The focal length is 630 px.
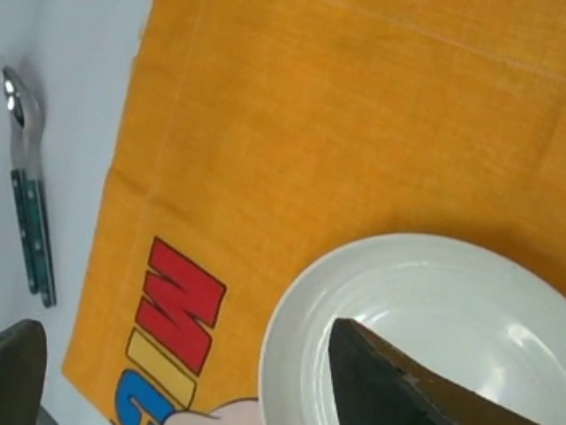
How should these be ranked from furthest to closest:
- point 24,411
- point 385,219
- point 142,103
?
point 142,103 > point 385,219 > point 24,411

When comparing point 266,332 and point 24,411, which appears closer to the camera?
point 24,411

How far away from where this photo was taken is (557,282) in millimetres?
299

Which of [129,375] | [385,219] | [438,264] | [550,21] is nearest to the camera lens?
[550,21]

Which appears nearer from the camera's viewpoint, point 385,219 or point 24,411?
point 24,411

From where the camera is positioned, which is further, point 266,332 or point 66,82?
point 66,82

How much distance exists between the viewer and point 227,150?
1.332 ft

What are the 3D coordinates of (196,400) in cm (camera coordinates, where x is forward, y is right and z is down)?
(44.5, -6.2, 13.5)

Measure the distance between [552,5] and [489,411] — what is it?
245 mm

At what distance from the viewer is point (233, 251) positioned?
0.412 metres

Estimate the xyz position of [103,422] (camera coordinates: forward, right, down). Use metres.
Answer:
(0.519, -0.154, 0.181)

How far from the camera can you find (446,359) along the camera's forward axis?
33.0 centimetres

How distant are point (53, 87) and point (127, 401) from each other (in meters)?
0.267

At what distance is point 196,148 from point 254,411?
179 millimetres

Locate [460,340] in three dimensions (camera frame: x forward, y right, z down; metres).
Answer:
(0.324, 0.088, 0.064)

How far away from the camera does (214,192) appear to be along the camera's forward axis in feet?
1.365

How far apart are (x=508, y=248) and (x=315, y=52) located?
147mm

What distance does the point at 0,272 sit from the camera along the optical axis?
23.39 inches

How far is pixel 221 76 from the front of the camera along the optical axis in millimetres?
403

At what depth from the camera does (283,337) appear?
369mm

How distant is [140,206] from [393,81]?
0.697 ft

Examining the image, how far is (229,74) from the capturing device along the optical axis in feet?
1.311

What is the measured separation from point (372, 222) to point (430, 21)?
0.345 feet
